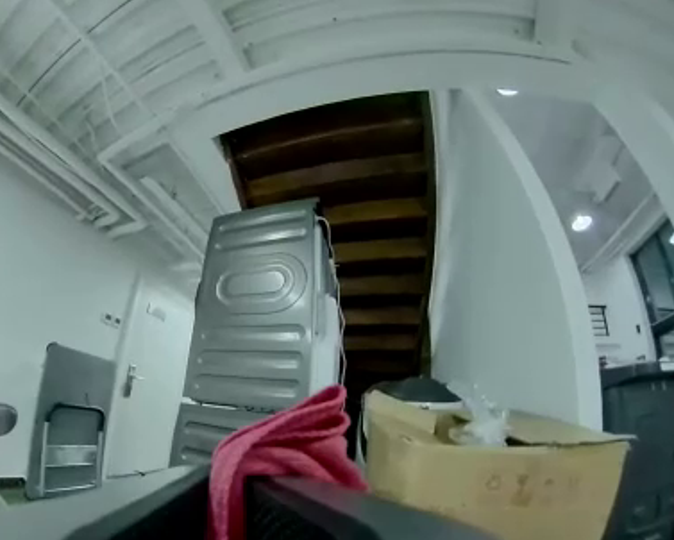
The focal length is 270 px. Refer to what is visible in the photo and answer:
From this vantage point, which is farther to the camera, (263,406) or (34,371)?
(34,371)

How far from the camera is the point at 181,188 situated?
1961 mm

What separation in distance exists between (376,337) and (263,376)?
5.565 feet

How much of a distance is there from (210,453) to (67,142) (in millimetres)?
2341

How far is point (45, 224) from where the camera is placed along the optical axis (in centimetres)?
126.5

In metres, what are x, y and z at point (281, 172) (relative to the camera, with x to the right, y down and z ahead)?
(-0.340, -0.666, 1.838)

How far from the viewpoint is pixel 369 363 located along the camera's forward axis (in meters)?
2.488

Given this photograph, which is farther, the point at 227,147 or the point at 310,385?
the point at 227,147

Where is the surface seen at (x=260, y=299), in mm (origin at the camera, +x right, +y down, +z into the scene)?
(-267, 100, 938)

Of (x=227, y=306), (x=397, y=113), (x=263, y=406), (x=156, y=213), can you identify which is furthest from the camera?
(x=156, y=213)

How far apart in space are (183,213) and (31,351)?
155.7cm

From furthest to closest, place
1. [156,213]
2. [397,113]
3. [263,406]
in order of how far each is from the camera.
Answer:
[156,213] > [397,113] > [263,406]

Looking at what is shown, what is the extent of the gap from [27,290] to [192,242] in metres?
1.425

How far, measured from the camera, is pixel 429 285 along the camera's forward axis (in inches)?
79.59

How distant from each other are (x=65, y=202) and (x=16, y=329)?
3.610 feet

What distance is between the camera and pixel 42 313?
3.669 ft

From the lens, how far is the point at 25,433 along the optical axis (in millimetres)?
740

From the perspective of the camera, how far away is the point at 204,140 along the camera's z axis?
4.887ft

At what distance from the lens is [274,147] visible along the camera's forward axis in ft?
5.455

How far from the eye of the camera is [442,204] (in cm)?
185.6

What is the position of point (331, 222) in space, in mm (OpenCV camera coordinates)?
(-29, -311, 1869)

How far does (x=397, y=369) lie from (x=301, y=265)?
185.2 centimetres
